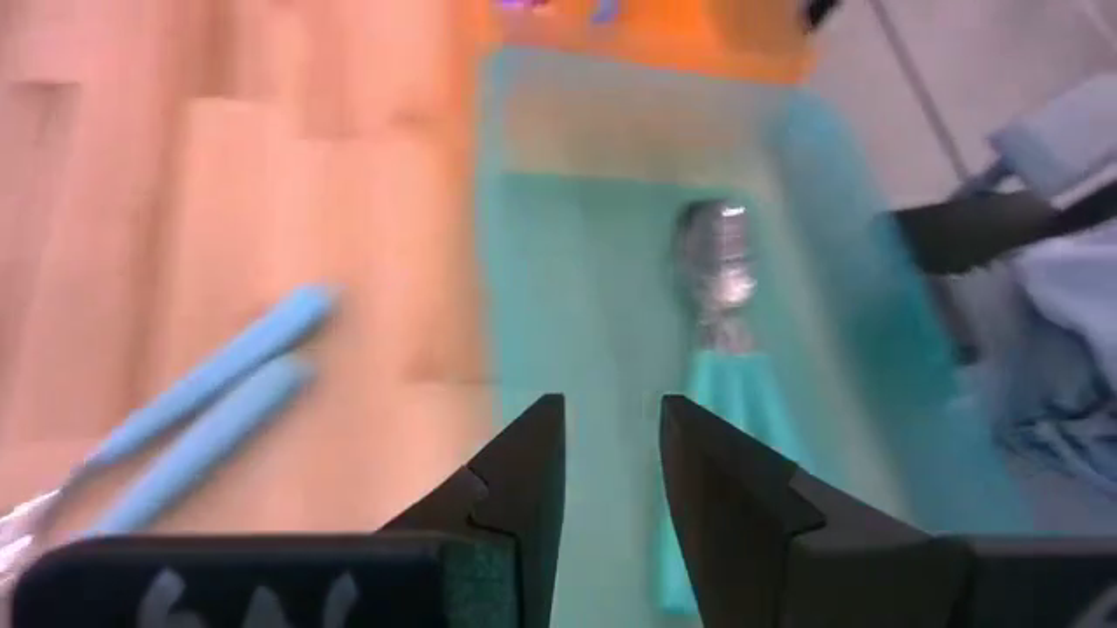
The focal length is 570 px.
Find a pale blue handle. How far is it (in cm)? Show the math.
Position in the image: (253, 402)
Endpoints: (182, 435), (212, 467)
Size in pixels = √((212 − 182)² + (467 − 435)²) = 44 px
Real size ≈ 1.4 cm
Depth = focal length × real size ÷ size in pixels = 570 × 1.4 ÷ 44 = 18.1 cm
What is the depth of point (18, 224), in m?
0.205
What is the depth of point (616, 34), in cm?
35.1
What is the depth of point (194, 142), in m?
0.239
